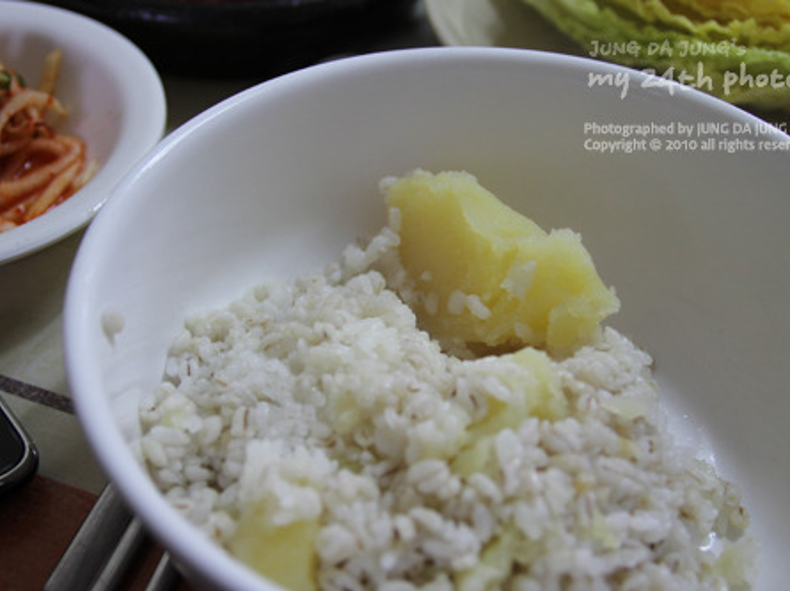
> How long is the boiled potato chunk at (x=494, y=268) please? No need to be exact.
0.05 m
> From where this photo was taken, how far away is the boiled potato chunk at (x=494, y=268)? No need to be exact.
0.20 m
